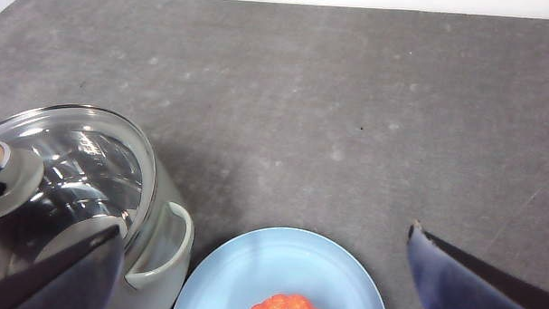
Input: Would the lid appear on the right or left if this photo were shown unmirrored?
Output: left
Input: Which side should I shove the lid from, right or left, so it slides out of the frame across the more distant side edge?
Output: left
